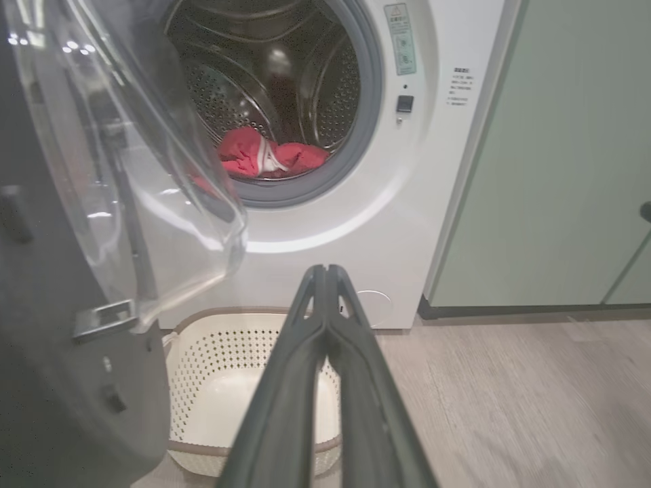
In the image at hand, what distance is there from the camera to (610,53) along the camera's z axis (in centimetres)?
45.2

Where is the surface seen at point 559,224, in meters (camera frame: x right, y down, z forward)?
(0.451, -0.038, 0.619)

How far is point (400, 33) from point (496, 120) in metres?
0.195

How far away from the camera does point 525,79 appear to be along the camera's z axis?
46.9 centimetres

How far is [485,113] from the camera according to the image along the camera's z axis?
497 mm

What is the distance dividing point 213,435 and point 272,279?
0.293 meters

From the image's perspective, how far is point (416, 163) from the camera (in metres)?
0.517

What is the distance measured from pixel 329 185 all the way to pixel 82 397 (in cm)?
47.2

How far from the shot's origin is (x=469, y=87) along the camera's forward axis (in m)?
0.457

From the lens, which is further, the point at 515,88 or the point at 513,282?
the point at 513,282

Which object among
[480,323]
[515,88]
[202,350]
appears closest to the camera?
[515,88]

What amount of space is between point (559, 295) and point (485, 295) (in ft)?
0.613

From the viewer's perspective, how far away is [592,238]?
645mm

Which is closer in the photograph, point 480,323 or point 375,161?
point 375,161

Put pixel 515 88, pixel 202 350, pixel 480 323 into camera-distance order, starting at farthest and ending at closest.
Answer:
pixel 480 323, pixel 202 350, pixel 515 88

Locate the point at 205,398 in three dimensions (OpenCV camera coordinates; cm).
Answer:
(-22.7, 29.3, 62.0)

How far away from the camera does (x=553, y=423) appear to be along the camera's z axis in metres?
0.600

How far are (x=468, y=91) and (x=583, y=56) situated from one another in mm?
176

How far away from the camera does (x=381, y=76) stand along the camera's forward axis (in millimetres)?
467

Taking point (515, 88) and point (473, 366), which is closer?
point (515, 88)

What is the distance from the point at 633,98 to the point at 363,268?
0.512 meters

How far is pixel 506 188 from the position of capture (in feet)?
1.860

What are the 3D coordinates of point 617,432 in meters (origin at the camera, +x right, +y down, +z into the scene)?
(0.570, 0.368, 0.587)
